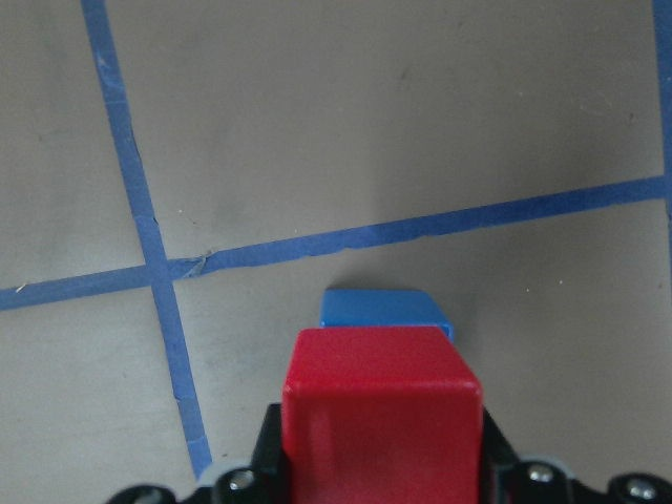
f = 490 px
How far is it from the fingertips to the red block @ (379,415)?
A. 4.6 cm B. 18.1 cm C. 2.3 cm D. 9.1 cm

A

